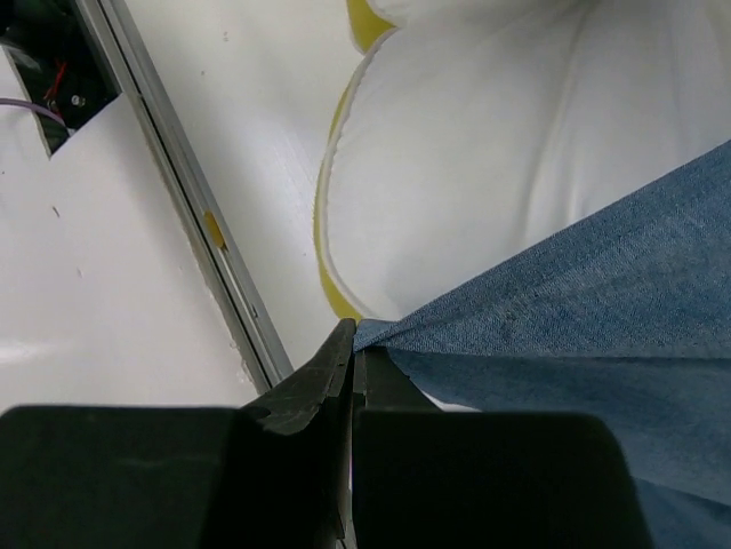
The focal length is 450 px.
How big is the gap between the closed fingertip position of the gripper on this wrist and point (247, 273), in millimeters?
299

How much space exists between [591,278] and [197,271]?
376mm

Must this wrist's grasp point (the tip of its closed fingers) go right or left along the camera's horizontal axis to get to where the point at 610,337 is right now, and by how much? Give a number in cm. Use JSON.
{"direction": "right", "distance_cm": 8.5}

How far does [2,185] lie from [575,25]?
618 millimetres

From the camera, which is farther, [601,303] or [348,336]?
[601,303]

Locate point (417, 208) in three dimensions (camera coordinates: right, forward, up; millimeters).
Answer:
(18, 195, 27)

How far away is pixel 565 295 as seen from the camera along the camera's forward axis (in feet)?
0.492

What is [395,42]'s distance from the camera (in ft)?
0.695

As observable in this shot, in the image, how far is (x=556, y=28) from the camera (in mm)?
207

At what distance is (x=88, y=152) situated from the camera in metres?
0.472

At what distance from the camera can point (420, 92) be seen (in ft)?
0.665

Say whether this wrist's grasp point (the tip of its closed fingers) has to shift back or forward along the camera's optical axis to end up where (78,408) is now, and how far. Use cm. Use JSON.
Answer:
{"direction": "back", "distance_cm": 11.5}

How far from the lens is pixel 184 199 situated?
441 millimetres

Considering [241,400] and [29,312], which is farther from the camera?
[29,312]

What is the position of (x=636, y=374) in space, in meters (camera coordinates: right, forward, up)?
(0.090, 0.153, -0.036)

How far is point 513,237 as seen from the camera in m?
0.197

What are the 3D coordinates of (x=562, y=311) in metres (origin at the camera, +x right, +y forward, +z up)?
(0.062, 0.149, -0.013)

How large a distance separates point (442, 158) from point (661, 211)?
87 mm

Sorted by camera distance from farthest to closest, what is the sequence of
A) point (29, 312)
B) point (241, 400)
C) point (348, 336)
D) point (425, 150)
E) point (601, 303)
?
point (29, 312), point (241, 400), point (425, 150), point (601, 303), point (348, 336)

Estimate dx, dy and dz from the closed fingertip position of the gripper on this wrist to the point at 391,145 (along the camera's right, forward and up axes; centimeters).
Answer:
(1.3, 5.0, 7.5)

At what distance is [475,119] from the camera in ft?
0.657

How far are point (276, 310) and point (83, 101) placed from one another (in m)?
0.308

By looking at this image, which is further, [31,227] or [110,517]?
[31,227]

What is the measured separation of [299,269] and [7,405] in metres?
0.445

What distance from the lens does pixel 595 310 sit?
151 mm

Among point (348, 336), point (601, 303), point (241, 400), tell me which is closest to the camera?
point (348, 336)

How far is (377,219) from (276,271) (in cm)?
23.9
